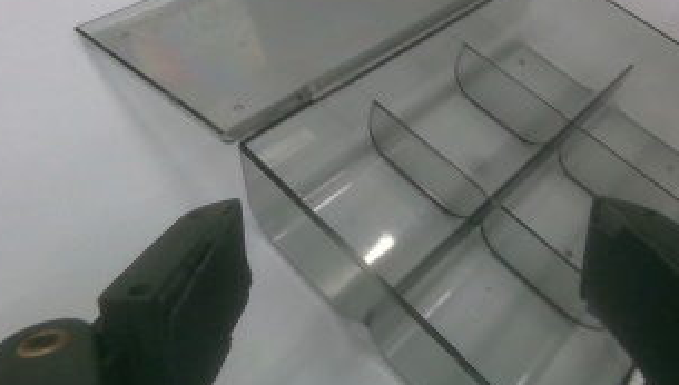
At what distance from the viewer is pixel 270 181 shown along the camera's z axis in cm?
14.2

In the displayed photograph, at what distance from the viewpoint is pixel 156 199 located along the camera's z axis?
185mm

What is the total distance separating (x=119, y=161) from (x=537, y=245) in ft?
0.55

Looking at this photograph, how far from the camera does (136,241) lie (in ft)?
0.57

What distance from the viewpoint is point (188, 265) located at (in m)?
0.07

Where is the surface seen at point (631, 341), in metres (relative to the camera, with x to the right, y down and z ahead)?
(0.050, 0.026, 0.079)

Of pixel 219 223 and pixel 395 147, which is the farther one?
pixel 395 147

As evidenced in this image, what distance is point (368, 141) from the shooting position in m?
0.20

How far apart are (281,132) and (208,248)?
84 mm

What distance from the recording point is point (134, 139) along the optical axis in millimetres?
200

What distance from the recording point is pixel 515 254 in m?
0.18

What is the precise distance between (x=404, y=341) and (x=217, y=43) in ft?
0.55

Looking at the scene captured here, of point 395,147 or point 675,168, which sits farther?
point 675,168

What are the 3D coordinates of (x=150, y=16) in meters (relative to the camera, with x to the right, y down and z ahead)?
(-0.091, -0.085, 0.240)

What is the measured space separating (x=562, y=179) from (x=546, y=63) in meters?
0.08

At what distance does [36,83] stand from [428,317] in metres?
0.19

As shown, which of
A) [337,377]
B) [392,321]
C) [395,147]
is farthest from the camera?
[395,147]

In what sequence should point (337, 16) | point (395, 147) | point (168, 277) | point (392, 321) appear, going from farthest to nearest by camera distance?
point (337, 16) > point (395, 147) > point (392, 321) > point (168, 277)

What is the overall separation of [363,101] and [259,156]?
0.170ft

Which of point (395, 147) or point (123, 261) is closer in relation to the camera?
point (123, 261)

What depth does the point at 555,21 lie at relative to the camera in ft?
0.78

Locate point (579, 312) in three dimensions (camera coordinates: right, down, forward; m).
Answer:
(0.090, 0.045, 0.176)

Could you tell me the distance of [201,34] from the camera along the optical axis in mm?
238
